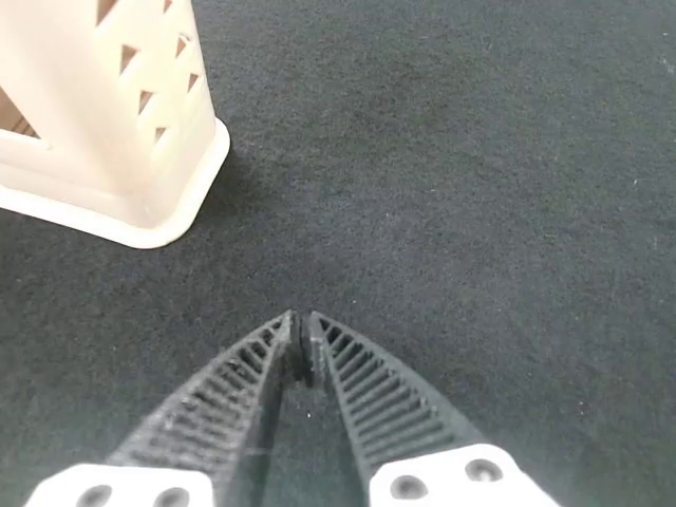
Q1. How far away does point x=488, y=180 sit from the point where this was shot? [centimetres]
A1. Looks like 20.4 cm.

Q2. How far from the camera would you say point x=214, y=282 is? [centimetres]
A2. I'd estimate 17.7 cm.

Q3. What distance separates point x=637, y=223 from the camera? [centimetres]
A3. Close to 19.9 cm.

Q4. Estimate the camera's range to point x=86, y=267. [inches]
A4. Approximately 7.0 in.

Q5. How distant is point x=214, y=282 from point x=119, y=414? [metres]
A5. The distance is about 0.053 m.

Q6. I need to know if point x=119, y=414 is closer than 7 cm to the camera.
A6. no

